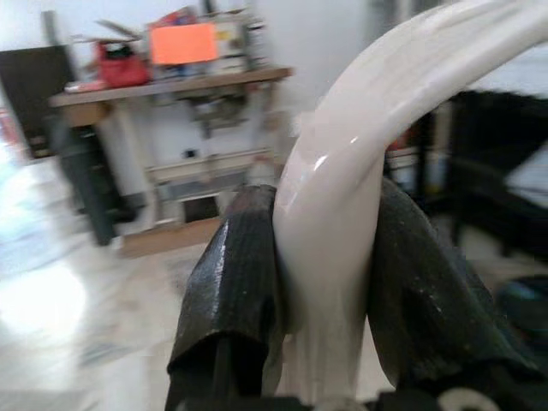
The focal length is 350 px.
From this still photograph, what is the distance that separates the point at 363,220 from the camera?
61 millimetres

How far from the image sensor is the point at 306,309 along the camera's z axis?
0.230 ft

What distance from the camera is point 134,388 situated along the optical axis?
90.9 centimetres

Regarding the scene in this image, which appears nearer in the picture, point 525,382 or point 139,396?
point 525,382

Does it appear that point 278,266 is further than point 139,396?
No

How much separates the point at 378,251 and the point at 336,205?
0.048 ft

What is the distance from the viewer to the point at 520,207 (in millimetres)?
861

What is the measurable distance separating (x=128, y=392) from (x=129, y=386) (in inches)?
0.65

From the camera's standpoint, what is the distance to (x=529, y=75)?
0.85 metres

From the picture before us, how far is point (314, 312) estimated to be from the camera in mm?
70

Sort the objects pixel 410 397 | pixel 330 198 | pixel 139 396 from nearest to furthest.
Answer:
pixel 330 198 → pixel 410 397 → pixel 139 396

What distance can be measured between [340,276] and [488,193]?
101.7cm

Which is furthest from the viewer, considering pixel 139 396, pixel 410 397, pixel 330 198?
pixel 139 396

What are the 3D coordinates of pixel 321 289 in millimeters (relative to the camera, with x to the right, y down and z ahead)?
(9, 18, 67)

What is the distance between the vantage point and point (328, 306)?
6.9 cm

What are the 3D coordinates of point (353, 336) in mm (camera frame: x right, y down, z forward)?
(17, 31, 77)

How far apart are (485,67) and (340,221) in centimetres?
4.8

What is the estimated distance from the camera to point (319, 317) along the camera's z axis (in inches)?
2.79

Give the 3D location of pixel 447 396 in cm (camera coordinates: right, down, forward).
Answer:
(3.6, 4.1, 7.2)

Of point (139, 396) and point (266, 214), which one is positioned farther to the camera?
point (139, 396)

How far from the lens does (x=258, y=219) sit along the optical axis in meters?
0.07

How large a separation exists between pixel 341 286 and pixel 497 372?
0.04m

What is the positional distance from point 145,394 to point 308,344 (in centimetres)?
100.4
